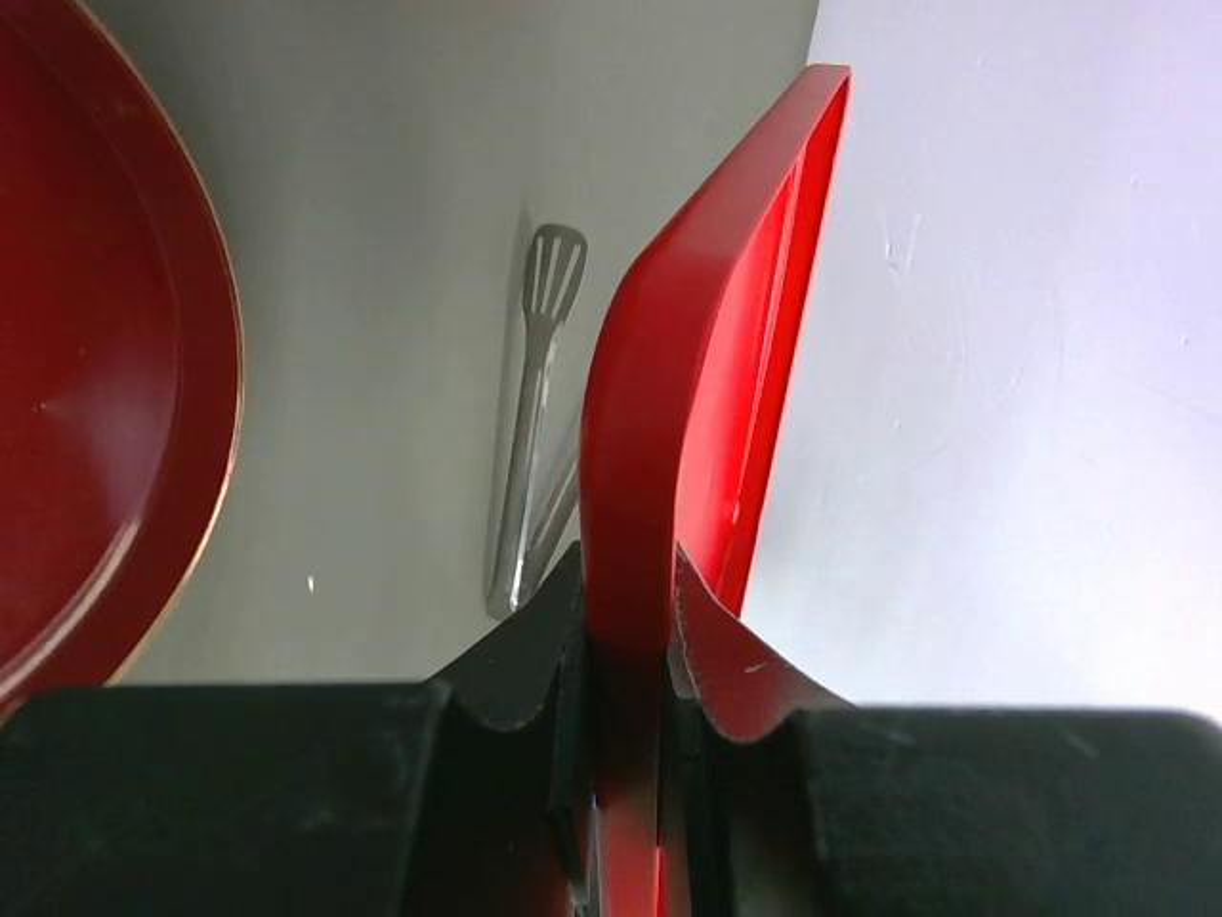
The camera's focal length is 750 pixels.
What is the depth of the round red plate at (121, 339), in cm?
26.0
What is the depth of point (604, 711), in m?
0.104
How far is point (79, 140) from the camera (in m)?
0.240
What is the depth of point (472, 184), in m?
0.402
